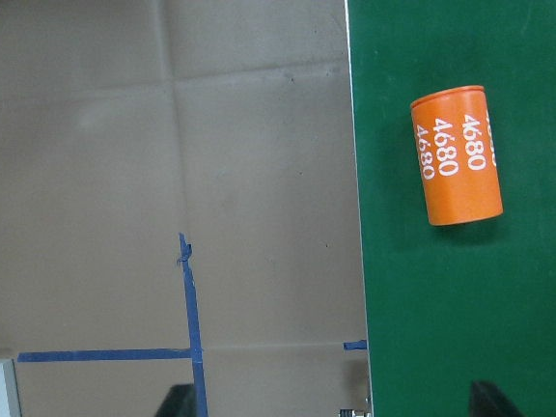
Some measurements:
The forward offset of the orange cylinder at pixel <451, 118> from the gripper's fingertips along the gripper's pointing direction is 12.5 centimeters.
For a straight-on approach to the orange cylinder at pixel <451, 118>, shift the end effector 8.2 centimeters to the right and 11.7 centimeters up.
